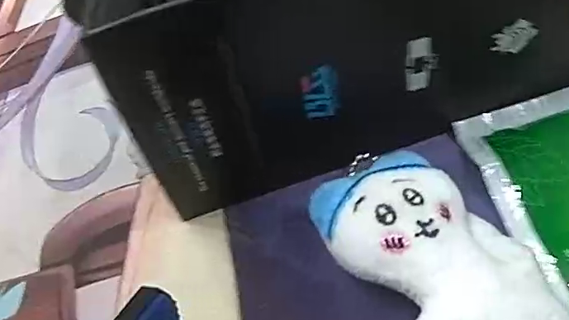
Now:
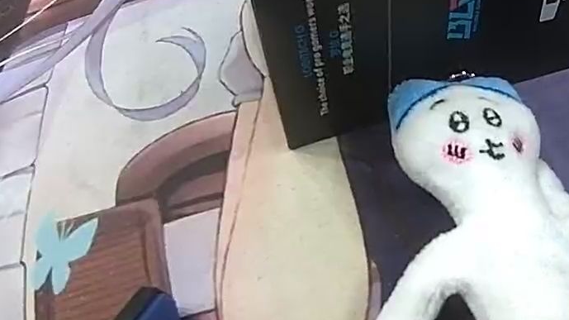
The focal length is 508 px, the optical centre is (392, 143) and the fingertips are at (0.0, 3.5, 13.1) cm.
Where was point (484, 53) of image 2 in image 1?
[355, 126]
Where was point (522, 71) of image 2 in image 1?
[404, 136]
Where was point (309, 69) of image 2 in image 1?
[178, 156]
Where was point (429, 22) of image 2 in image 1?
[287, 105]
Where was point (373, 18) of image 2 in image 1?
[230, 107]
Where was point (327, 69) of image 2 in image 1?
[196, 154]
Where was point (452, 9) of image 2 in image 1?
[306, 92]
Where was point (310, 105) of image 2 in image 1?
[190, 183]
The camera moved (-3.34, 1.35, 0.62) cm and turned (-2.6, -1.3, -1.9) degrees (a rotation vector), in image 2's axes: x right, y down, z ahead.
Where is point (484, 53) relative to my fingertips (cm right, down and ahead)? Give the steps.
In image 1: (355, 126)
Lens distortion: small
With the camera's turn undone = (355, 126) rotated by (2.6, 1.3, 1.9) degrees = (367, 102)
Disparity in x = 367 - 484 = -117 px
Pixels from centre = 367 - 392 = -25 px
Depth = (focal length · move right - pixels from centre · move ahead) / disparity = (508 · (-3.34) - (-25) · 0.62) / (-117) = (-1696.72 - (-15.5)) / (-117) = -1681.22 / (-117) = 14.4 cm
Right of the camera = (x - centre x) · depth / focal length = (484 - 392) · 14.4 / 508 = 2.6 cm
Down from the camera = (y - centre y) · depth / focal length = (53 - 143) · 14.4 / 508 = -2.6 cm
From the fingertips = (right, down, depth) - fingertips = (2.6, -2.6, 14.4) - (0.0, 3.5, 13.1) = (2.6, -6.1, 1.3) cm
Between the fingers? no
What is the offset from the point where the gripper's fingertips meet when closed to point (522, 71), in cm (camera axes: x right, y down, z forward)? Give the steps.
In image 1: (404, 136)
Lens distortion: small
With the camera's turn undone = (404, 136) rotated by (2.6, 1.3, 1.9) degrees = (416, 113)
Disparity in x = 416 - 522 = -106 px
Pixels from centre = 416 - 392 = 24 px
Depth = (focal length · move right - pixels from centre · move ahead) / disparity = (508 · (-3.34) - 24 · 0.62) / (-106) = (-1696.72 - 14.88) / (-106) = -1711.6 / (-106) = 16.1 cm
Right of the camera = (x - centre x) · depth / focal length = (522 - 392) · 16.1 / 508 = 4.1 cm
Down from the camera = (y - centre y) · depth / focal length = (71 - 143) · 16.1 / 508 = -2.3 cm
From the fingertips = (right, down, depth) - fingertips = (4.1, -2.3, 16.1) - (0.0, 3.5, 13.1) = (4.1, -5.8, 3.0) cm
Between the fingers? no
